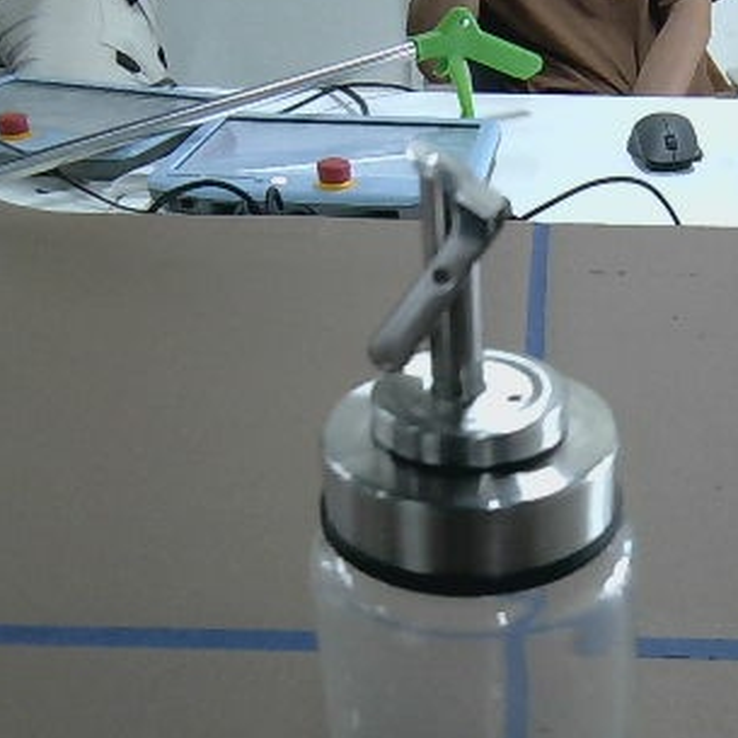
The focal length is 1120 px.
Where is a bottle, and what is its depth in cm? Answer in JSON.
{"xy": [473, 548], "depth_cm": 17.5}
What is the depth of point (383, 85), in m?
1.314
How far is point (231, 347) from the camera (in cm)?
56.9
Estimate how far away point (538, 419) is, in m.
0.181
